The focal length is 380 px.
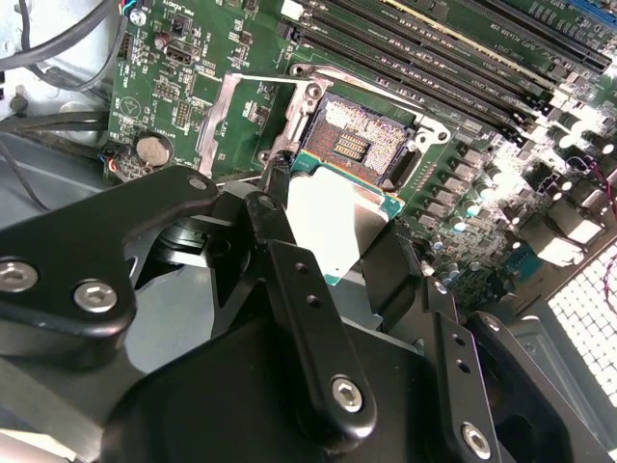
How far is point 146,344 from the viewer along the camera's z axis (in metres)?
0.184

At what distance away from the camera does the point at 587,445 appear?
84 mm

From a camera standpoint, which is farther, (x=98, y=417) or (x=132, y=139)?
(x=132, y=139)

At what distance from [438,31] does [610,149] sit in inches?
5.03

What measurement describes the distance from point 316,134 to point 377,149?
0.039 meters

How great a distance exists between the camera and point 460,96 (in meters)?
0.214

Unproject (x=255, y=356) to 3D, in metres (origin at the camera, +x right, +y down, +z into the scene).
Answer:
(-0.010, 0.024, 0.072)

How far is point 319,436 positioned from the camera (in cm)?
6.1

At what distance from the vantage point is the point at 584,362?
0.221m

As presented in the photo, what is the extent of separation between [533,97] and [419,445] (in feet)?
0.686

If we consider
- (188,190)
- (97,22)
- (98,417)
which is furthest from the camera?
(97,22)

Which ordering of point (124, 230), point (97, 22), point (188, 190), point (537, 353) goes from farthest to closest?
point (537, 353), point (97, 22), point (188, 190), point (124, 230)

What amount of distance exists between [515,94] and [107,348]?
23.1 centimetres

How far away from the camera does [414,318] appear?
0.111m

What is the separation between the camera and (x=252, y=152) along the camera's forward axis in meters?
0.241

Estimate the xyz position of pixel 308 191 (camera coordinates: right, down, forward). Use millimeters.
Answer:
(0, -14, 139)

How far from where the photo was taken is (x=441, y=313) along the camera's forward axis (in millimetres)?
105

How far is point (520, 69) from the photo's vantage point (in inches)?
8.01

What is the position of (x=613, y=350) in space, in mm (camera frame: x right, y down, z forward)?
(170, 67, 209)

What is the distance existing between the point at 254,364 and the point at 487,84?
205 mm

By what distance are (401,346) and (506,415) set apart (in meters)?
0.034

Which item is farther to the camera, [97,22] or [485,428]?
[97,22]

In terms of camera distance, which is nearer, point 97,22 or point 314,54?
point 97,22
